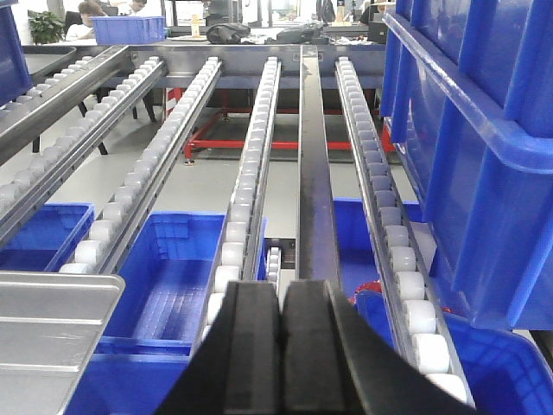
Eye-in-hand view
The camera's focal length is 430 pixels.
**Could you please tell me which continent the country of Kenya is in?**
Kenya is in Africa.

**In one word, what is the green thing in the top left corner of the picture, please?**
Plant

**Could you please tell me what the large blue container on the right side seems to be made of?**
Blue plastic

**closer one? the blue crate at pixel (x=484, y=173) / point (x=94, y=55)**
blue crate at pixel (x=484, y=173)

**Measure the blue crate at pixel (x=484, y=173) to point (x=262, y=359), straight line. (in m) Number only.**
0.27

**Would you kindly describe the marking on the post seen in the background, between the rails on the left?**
Red and white stripes

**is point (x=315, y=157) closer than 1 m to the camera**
yes

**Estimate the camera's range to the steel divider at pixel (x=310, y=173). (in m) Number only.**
0.56

